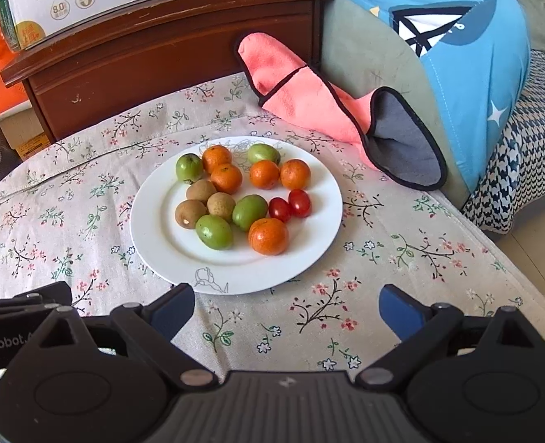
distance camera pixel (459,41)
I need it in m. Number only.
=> 0.209
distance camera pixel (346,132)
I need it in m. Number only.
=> 0.344
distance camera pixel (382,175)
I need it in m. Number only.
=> 0.329
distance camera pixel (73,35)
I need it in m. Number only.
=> 0.269
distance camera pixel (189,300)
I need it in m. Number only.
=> 0.122
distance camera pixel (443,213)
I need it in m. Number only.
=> 0.283
